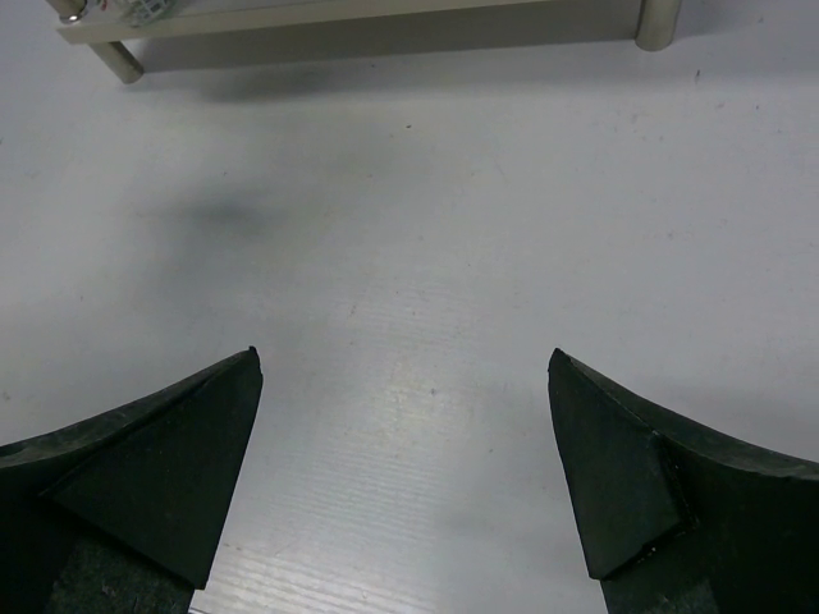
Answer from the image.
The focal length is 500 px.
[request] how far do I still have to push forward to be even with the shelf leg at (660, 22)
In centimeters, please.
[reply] 26.9
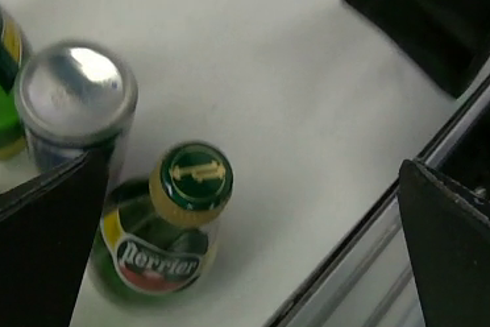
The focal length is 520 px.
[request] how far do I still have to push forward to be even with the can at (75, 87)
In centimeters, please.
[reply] 6.6
